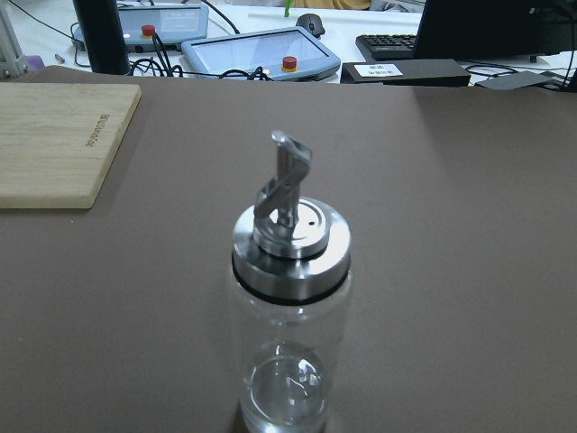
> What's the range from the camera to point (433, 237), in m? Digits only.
0.409
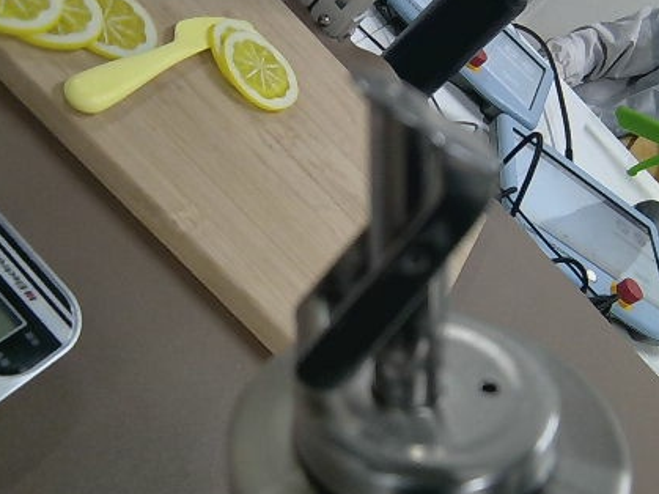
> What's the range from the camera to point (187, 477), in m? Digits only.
0.309
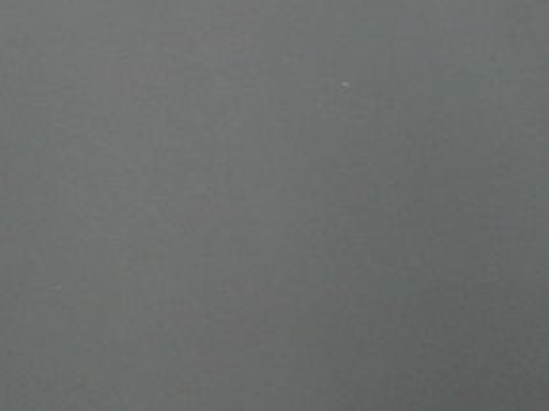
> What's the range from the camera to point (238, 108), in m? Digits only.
0.435
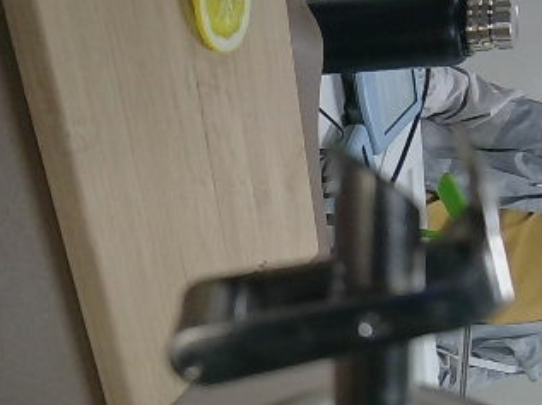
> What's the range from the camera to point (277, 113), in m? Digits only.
0.507
